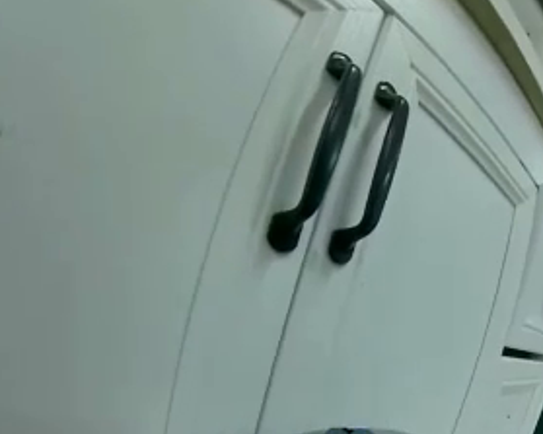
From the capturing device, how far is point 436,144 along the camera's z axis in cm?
21.4

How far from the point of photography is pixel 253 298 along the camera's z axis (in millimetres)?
150

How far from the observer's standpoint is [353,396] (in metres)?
0.170

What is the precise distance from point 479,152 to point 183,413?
1.019 feet

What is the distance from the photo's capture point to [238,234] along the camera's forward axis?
15.0 cm

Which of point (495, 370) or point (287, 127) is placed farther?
point (495, 370)

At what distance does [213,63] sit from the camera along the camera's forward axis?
15.2 cm

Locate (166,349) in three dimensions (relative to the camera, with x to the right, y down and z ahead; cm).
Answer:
(-5.3, 6.1, 13.5)

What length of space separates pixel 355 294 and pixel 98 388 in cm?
15.0

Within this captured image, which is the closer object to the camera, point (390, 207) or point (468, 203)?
point (390, 207)

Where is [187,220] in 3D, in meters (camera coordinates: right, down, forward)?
(-0.040, 0.001, 0.144)

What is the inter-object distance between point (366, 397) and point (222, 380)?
0.357ft

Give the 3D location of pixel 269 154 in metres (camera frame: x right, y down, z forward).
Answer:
(-0.001, -0.032, 0.158)

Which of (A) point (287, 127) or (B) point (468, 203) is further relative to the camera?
(B) point (468, 203)

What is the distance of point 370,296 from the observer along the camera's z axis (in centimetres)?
17.9

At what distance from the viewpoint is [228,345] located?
143 millimetres

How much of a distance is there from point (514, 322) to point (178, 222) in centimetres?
37.1

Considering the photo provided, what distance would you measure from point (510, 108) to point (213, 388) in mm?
388

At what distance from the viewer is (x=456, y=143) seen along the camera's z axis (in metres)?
0.224

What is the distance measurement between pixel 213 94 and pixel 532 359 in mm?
539

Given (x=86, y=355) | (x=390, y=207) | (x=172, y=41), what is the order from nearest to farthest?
1. (x=86, y=355)
2. (x=172, y=41)
3. (x=390, y=207)

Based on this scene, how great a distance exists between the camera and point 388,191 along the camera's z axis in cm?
15.5

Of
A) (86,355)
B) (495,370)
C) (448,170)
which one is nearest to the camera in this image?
(86,355)
